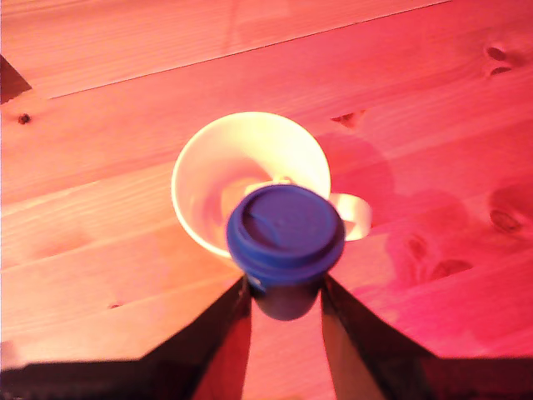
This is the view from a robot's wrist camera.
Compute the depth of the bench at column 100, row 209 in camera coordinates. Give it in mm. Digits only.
267
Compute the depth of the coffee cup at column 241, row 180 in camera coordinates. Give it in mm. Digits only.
257
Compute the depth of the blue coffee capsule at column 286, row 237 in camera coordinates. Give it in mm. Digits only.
92
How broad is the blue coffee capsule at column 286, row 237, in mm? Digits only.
28
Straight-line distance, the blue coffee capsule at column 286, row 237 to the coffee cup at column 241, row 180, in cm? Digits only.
16.8
